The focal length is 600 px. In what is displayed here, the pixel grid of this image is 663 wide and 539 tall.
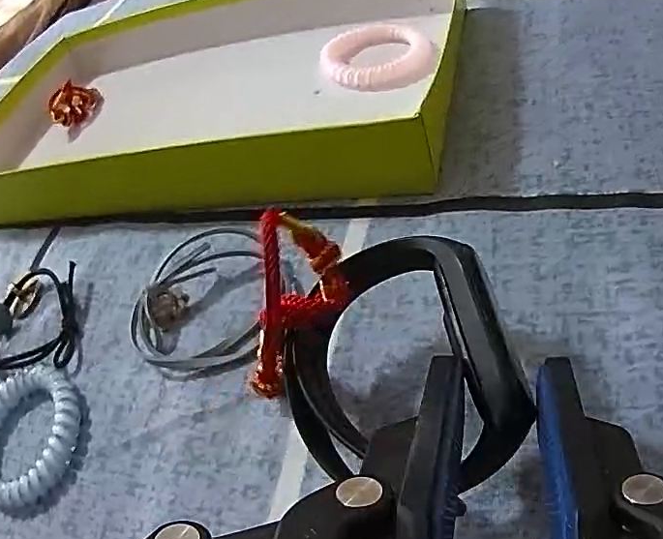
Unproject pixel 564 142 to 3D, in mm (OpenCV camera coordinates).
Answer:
(82, -45, 197)

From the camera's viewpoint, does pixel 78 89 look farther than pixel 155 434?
Yes

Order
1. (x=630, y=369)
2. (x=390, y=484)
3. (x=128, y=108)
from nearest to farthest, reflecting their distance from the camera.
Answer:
(x=390, y=484) → (x=630, y=369) → (x=128, y=108)

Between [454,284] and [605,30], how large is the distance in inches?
7.21

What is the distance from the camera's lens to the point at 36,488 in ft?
0.54

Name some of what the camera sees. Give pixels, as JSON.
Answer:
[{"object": "black bangle", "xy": [402, 342]}]

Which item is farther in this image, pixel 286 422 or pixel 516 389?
pixel 286 422

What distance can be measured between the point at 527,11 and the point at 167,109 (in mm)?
193

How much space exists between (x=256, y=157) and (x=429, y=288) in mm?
76

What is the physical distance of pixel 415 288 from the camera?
0.18 m

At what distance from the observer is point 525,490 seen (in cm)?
12.8

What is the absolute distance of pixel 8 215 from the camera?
271 millimetres

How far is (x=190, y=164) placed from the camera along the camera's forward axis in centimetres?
21.3

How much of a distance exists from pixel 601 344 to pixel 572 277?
0.02 metres

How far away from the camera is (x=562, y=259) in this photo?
0.17 metres

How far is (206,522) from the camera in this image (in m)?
0.15

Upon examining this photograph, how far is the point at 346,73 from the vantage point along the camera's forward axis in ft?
0.84

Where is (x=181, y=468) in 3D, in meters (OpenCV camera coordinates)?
(-0.046, 0.056, 0.162)
